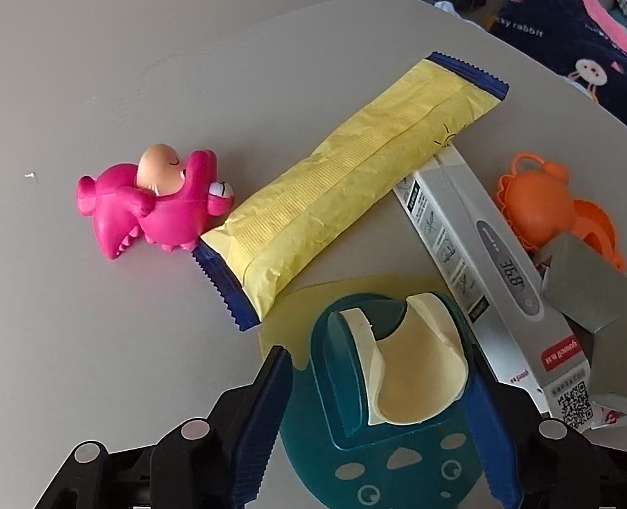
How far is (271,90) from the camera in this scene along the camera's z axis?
22.3cm

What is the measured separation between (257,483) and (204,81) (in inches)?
9.14

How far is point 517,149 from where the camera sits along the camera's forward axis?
20.2cm

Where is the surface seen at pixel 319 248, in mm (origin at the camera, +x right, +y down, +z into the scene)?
(2, -2, 145)

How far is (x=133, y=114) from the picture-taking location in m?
0.213

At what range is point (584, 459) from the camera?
5.3cm

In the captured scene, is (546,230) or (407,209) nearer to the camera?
(546,230)

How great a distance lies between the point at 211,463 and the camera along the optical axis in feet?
0.233

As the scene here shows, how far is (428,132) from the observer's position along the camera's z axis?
14.4cm

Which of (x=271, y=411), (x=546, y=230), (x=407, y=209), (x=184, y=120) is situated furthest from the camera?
(x=184, y=120)

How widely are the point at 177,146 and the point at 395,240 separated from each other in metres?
0.127

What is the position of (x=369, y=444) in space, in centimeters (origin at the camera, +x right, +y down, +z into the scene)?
(1.8, 6.6, 12.1)

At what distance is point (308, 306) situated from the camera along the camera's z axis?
0.148 metres

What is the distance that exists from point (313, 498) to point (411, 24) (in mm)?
344

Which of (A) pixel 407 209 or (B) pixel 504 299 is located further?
(A) pixel 407 209

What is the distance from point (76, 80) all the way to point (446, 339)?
0.884ft

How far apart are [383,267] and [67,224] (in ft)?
0.526

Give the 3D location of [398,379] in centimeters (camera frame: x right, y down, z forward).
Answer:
(2.1, 3.1, 9.0)

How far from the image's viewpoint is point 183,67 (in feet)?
0.785

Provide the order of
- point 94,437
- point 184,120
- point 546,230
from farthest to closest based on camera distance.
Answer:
1. point 184,120
2. point 546,230
3. point 94,437

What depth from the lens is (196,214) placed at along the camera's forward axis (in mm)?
144

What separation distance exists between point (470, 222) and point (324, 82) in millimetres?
143
